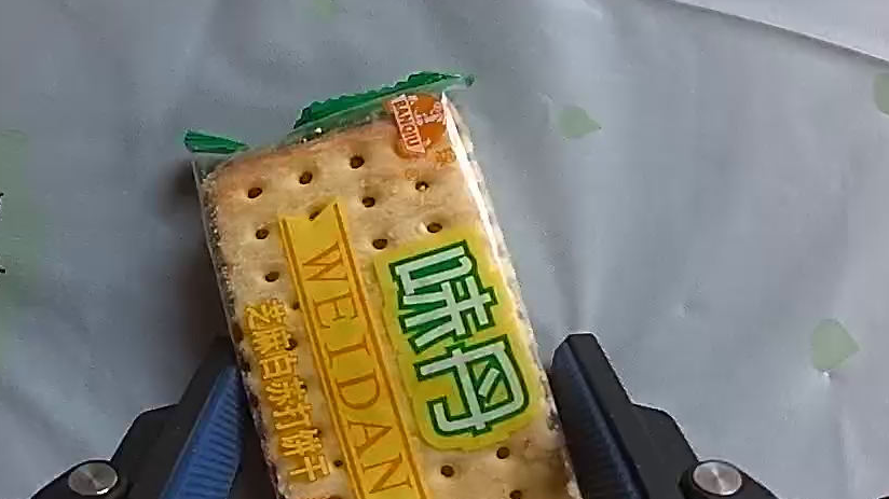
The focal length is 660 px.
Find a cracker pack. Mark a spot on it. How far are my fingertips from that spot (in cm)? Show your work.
Where the fingertips would meet: pixel (406, 355), depth ≈ 12.9 cm
Cracker pack: pixel (401, 405), depth ≈ 10.1 cm
Forward = object depth − fingertip depth = 10.1 − 12.9 = -2.8 cm
Right of the fingertips ≈ -0.1 cm
Down from the fingertips ≈ 0.1 cm
Straight-line distance = √(forward² + right² + down²) = √((-2.8)² + (-0.1)² + 0.1²) = 2.8 cm
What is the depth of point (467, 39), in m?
0.141
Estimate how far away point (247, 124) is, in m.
0.139
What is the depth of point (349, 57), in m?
0.142
